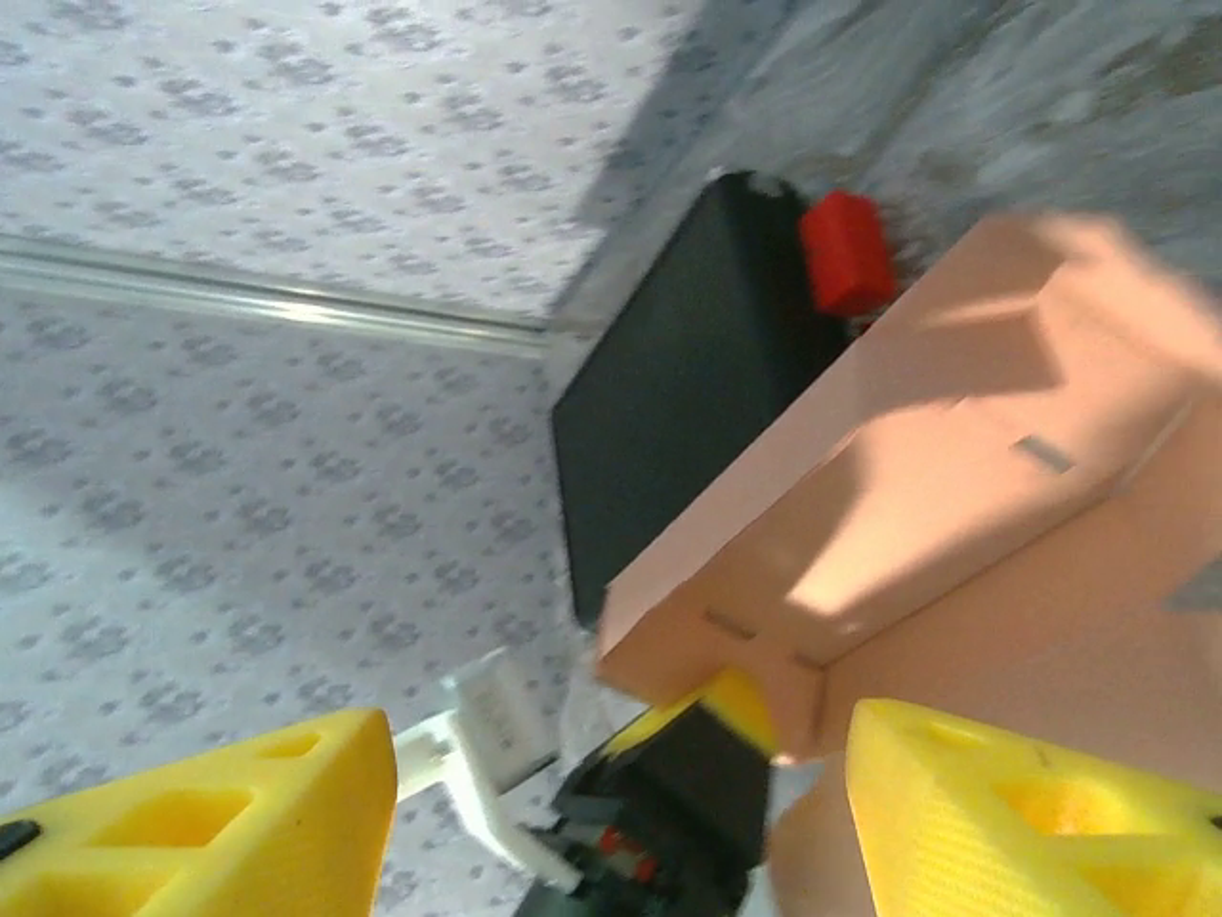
Would a gripper nudging the cardboard near <995, 478> straight to the image's closest side edge push it right or left? -> right
Between the cardboard near <995, 478> and the image centre, which has the smaller pixel x-coordinate, the centre or the object? -> the centre
